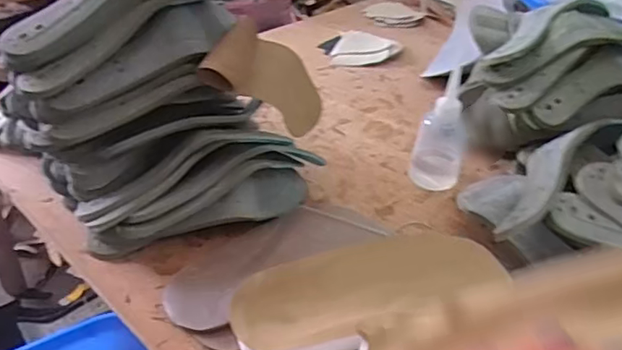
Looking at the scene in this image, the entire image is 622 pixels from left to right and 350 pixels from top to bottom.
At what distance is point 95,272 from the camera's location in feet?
1.855

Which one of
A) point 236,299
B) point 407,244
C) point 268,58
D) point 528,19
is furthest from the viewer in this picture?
point 528,19

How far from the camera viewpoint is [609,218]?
0.512 metres

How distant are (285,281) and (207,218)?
166 millimetres

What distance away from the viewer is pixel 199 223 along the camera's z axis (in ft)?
1.992

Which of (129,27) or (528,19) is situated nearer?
(129,27)

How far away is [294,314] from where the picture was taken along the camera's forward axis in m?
0.463

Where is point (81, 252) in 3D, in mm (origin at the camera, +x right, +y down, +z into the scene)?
(-249, 84, 595)

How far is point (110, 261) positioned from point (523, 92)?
0.523 metres

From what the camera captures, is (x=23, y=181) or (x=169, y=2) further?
(x=23, y=181)

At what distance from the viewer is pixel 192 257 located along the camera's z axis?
0.584 m

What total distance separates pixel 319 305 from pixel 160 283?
0.182 metres

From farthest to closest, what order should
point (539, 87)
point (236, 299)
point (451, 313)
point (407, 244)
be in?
point (539, 87) → point (407, 244) → point (236, 299) → point (451, 313)

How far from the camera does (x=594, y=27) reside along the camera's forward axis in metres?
0.679

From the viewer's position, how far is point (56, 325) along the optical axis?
1080 mm

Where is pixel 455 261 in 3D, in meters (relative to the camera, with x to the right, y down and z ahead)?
(0.135, 0.081, 0.514)

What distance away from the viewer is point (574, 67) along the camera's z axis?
692mm

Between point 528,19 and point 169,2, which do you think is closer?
point 169,2

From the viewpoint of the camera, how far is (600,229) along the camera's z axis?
0.510 m

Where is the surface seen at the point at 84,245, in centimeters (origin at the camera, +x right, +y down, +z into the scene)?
(-24.6, 7.7, 59.6)

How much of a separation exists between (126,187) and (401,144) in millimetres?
404

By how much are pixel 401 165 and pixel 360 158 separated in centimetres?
5.7

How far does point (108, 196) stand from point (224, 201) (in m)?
0.123
